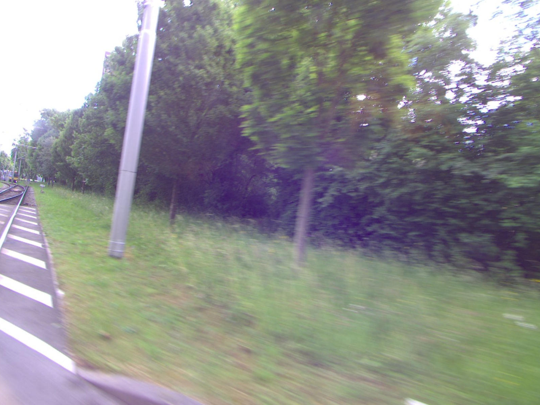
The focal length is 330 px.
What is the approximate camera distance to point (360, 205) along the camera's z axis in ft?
38.7

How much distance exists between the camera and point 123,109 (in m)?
12.6

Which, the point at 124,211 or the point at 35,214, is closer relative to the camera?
the point at 124,211

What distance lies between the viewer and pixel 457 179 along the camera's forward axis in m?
9.24

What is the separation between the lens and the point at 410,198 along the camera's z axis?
10.0 m

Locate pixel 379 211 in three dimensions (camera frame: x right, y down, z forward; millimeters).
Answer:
(3665, 286, 10966)

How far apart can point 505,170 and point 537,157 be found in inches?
44.7

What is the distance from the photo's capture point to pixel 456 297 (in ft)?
17.4

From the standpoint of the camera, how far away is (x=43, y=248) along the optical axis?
7.85 meters

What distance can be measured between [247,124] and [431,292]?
4560 mm

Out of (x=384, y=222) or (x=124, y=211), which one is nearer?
(x=124, y=211)

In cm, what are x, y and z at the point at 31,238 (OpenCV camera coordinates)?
(-620, 92, 892)

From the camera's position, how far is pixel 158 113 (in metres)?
12.1

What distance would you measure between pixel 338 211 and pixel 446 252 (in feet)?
12.8

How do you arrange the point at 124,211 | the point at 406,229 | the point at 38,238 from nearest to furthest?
1. the point at 124,211
2. the point at 38,238
3. the point at 406,229

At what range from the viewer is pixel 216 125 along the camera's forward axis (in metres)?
13.0

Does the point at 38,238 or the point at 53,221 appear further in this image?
the point at 53,221

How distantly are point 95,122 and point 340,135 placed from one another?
26722mm

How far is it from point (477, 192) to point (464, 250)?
2261mm

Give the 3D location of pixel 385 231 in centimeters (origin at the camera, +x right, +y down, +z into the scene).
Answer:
(386, 92, 1089)

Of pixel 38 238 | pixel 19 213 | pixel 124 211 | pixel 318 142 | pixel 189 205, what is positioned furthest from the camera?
pixel 189 205

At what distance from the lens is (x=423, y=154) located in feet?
29.3

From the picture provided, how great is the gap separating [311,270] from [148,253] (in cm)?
446
